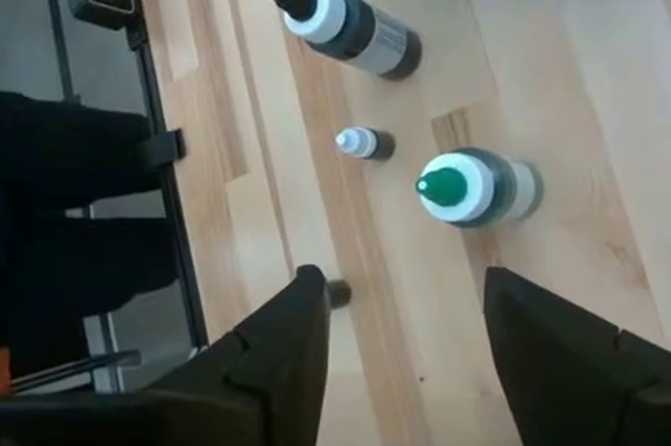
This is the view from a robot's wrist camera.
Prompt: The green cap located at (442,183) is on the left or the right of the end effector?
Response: It's right for the green cap located at (442,183).

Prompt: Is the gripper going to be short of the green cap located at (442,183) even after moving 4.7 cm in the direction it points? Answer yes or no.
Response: yes

